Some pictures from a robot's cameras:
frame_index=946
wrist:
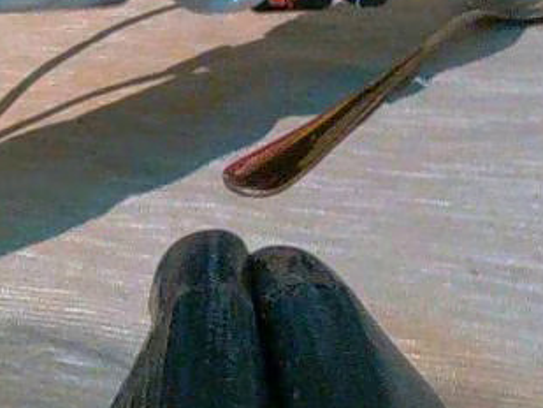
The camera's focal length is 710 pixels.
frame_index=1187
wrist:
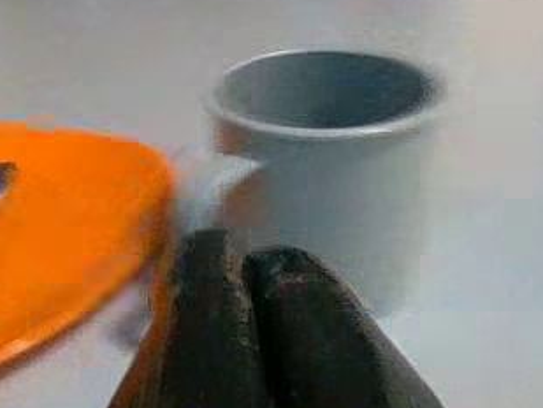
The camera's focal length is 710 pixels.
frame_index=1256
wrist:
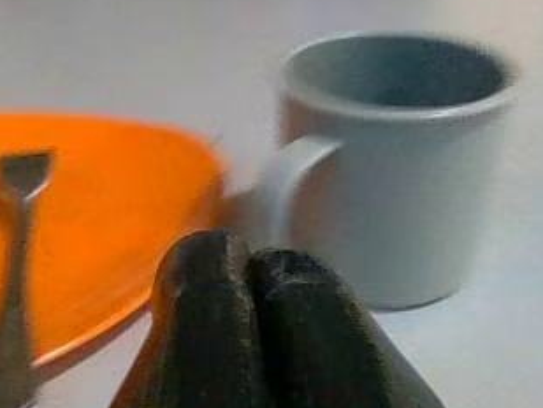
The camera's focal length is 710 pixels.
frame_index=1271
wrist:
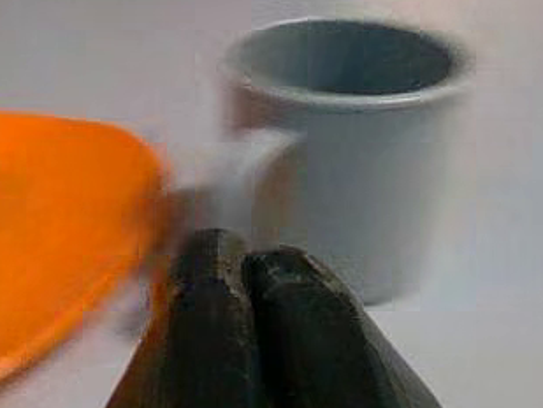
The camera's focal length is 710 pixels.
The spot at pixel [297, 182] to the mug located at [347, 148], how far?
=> approx 18 mm
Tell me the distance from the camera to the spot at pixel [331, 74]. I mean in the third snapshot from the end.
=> Roughly 290 mm.
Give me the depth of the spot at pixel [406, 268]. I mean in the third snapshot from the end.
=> About 274 mm from the camera.
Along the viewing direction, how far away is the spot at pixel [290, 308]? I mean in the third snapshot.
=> 75 mm.
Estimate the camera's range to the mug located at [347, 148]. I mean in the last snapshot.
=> Roughly 219 mm.
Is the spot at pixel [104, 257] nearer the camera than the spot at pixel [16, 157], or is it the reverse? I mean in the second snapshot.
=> The spot at pixel [104, 257] is nearer.
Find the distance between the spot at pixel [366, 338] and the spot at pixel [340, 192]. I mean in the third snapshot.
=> Best guess: 168 mm.
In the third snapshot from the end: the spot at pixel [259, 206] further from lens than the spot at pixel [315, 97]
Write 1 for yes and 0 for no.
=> 0
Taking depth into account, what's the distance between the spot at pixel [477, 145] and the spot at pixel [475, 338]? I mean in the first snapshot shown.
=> I get 71 mm.
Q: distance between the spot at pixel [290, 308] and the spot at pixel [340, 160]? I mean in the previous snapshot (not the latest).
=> Just about 160 mm.
